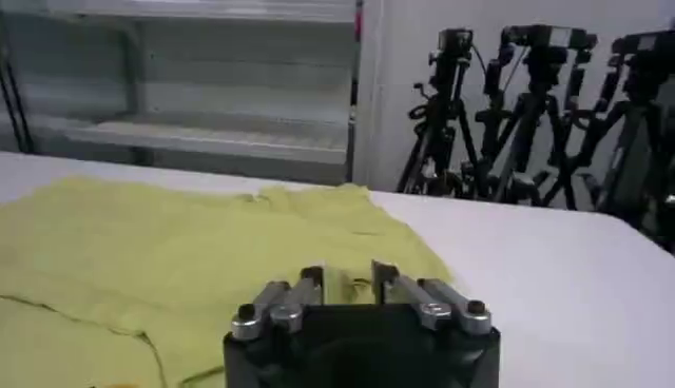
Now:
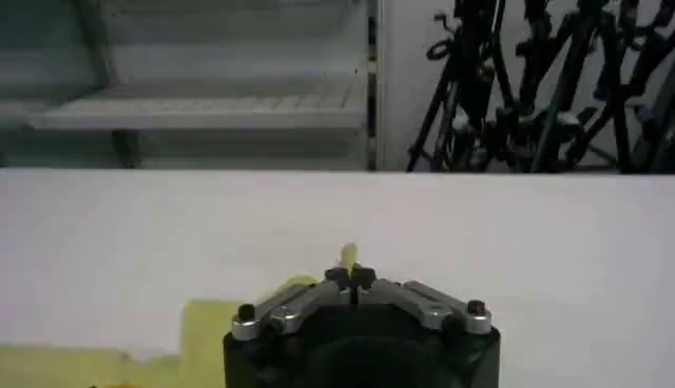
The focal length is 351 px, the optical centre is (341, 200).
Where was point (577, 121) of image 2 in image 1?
[532, 182]
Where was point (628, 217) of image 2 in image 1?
[493, 225]
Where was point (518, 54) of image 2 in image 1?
[478, 120]
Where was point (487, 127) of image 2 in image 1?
[452, 177]
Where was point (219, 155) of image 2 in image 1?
hidden
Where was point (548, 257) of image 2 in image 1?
[426, 239]
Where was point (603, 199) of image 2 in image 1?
[484, 215]
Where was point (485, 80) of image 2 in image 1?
[447, 137]
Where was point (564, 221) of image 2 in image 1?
[449, 223]
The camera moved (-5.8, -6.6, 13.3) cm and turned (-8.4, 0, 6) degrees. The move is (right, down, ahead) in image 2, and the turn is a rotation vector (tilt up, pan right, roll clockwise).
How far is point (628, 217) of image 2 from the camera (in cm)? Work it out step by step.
In image 1: (493, 225)
Lens distortion: small
With the camera's turn undone = (493, 225) rotated by (8.4, 0, -6) degrees = (493, 157)
Disparity in x = 493 - 628 = -135 px
Pixels from centre = 493 - 341 = 152 px
Depth = (focal length * move right - pixels from centre * move ahead) / disparity = (351 * (-5.8) - 152 * 13.3) / (-135) = (-2035.8 - 2021.6) / (-135) = -4057.4 / (-135) = 30.1 cm
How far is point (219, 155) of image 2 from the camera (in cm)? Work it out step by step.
In image 1: hidden, so can't triangulate
Depth by eye: about 127.5 cm
